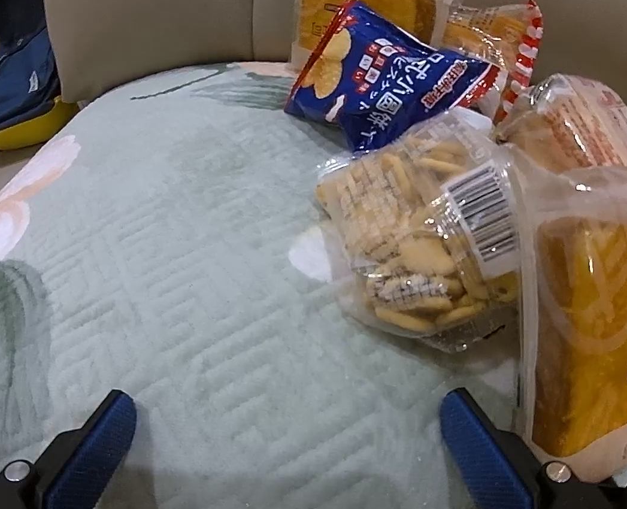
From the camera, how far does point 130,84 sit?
1.170 feet

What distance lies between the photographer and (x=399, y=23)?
25.8 cm

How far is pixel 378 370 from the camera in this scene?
0.148 metres

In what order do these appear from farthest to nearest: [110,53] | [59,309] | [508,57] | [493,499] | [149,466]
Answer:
[110,53] → [508,57] → [59,309] → [149,466] → [493,499]

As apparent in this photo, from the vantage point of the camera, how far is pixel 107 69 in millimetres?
357

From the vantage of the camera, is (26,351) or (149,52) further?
(149,52)

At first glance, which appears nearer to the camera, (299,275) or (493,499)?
(493,499)

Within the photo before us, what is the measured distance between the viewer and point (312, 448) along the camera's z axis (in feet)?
0.409

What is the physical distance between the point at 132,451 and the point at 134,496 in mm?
19

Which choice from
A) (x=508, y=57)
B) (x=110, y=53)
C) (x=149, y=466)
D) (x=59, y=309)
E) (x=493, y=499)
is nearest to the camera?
(x=493, y=499)

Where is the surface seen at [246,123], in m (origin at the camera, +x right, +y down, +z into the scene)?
(-0.053, -0.109, 0.288)

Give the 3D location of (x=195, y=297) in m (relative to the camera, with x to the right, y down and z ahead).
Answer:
(-0.056, 0.020, 0.169)

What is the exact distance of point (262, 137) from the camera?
27.4cm

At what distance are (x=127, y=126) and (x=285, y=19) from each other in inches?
8.05

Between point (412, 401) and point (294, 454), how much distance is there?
52mm

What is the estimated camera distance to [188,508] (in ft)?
0.343

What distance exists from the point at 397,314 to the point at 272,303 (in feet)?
0.189

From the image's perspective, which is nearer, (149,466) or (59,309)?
(149,466)

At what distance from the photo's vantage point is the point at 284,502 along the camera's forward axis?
11.0 cm

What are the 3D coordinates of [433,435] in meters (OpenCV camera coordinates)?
(0.050, 0.070, 0.130)

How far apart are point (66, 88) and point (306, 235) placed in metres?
0.409

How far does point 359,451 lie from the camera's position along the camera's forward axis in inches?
4.92

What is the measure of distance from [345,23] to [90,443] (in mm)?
305
